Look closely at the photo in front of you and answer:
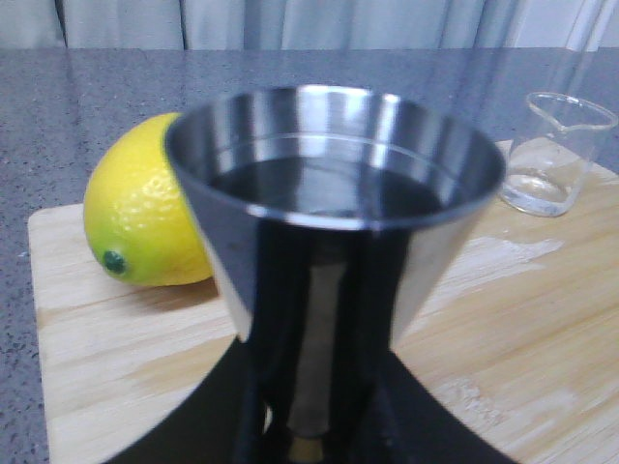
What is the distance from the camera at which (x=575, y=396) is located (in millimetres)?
182

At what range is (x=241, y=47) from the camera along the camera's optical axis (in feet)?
1.853

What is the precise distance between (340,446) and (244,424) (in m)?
0.033

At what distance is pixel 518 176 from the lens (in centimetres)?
29.0

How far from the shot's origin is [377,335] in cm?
6.8

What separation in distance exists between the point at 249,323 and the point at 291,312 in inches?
0.45

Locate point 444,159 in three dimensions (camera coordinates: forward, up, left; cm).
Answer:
(8.5, 0.9, -2.4)

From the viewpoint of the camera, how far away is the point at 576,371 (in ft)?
0.629

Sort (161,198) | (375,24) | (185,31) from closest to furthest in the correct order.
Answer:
1. (161,198)
2. (185,31)
3. (375,24)

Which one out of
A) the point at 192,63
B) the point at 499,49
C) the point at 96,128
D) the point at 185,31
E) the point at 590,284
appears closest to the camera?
the point at 590,284

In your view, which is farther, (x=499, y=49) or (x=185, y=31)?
(x=499, y=49)

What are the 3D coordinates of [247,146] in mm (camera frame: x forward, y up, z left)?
(90, 13, 12)

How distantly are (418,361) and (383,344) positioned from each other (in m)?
0.125

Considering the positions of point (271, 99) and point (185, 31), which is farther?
point (185, 31)

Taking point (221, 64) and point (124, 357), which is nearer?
point (124, 357)

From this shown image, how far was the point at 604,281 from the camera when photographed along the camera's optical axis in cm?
24.4

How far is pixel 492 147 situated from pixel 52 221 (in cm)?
20.9

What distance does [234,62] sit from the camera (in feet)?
1.711

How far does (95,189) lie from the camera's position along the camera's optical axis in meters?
0.169

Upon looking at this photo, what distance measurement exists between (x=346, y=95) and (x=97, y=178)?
115 millimetres

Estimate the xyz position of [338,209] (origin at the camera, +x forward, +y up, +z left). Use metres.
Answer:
(0.096, 0.001, -0.006)

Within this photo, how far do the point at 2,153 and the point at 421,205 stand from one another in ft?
1.015

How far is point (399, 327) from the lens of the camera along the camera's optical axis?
0.070m
